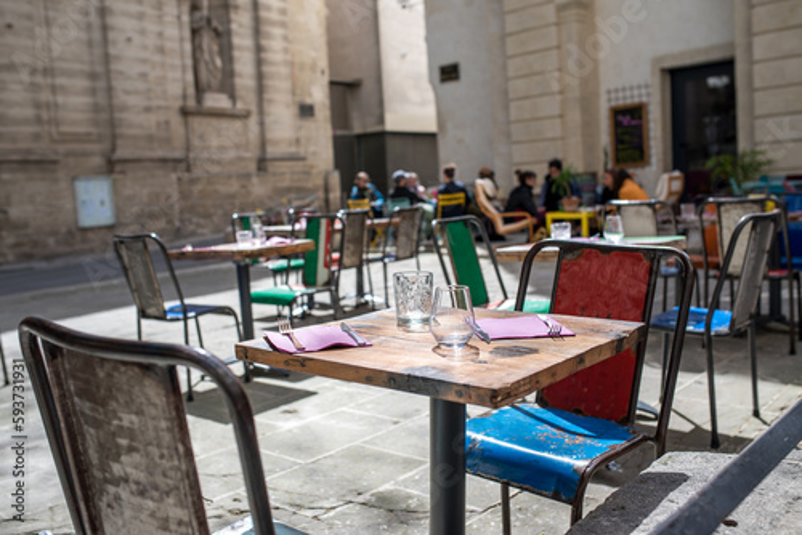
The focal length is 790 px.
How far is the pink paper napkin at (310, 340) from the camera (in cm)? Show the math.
Edge pixels: (267, 344), (359, 334)
Actual size: about 23.3 cm
Size in the image = sqrt((359 - 267)^2 + (344 - 334)^2) = 93 px
Distance from the camera = focal length * actual size / size in the image = 790 * 23.3 / 93 = 197.9 cm
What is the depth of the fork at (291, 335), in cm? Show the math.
Edge pixels: (282, 318), (301, 351)
Actual size: about 10.0 cm
Size in the image = sqrt((301 - 282)^2 + (351 - 318)^2) = 38 px
Distance from the camera = focal length * actual size / size in the image = 790 * 10.0 / 38 = 207.9 cm
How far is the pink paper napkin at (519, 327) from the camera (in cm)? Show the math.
Edge pixels: (475, 321), (575, 335)
Actual size: about 26.3 cm
Size in the image = sqrt((575 - 475)^2 + (335 - 321)^2) = 101 px
Distance from the camera = focal length * actual size / size in the image = 790 * 26.3 / 101 = 205.7 cm
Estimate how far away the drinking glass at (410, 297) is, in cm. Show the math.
Edge pixels: (412, 270), (414, 331)
Actual size: about 16.8 cm
Size in the image = sqrt((414 - 412)^2 + (331 - 270)^2) = 61 px
Distance from the camera = focal length * actual size / size in the image = 790 * 16.8 / 61 = 217.6 cm
